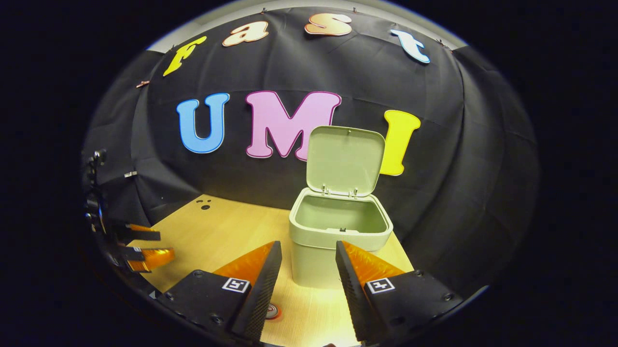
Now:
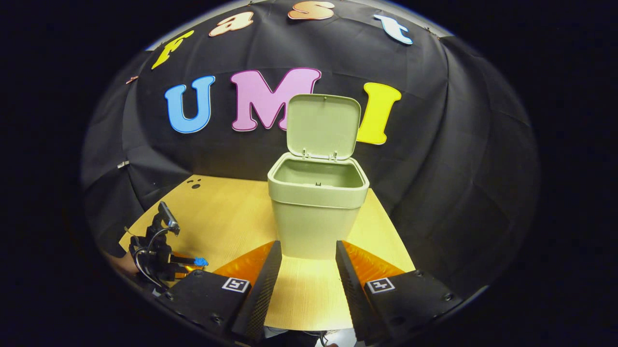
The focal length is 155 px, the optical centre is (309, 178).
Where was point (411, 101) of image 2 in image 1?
[429, 128]
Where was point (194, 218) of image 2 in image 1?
[204, 241]
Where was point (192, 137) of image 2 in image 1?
[204, 158]
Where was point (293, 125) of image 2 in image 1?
[314, 159]
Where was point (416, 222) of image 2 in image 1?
[427, 249]
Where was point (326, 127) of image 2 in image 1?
[348, 162]
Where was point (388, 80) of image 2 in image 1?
[408, 106]
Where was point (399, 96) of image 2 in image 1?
[418, 124]
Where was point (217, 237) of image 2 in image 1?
hidden
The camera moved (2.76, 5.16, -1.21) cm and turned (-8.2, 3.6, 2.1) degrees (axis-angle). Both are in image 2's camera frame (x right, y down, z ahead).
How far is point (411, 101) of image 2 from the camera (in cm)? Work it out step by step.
In image 1: (429, 128)
Lens distortion: too large to triangulate
Depth ≈ 46.0 cm
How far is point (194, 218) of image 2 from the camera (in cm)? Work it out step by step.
In image 1: (204, 241)
Lens distortion: too large to triangulate
Depth ≈ 48.8 cm
